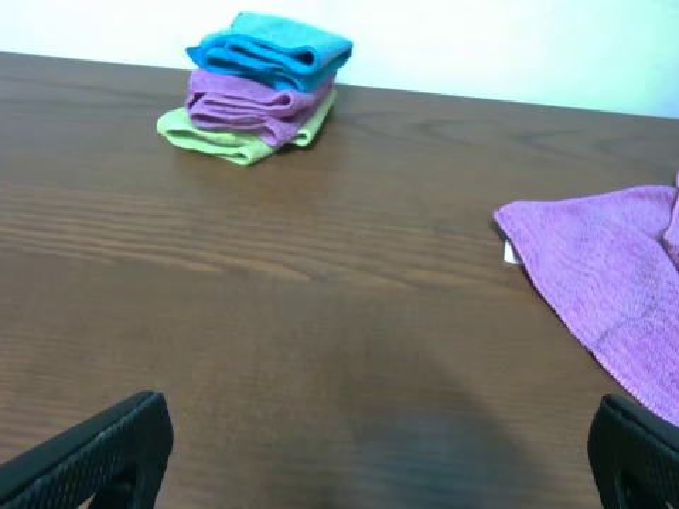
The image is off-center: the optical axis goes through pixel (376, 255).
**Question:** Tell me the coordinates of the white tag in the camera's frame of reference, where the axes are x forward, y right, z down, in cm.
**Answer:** 36.4, 10.6, 0.1

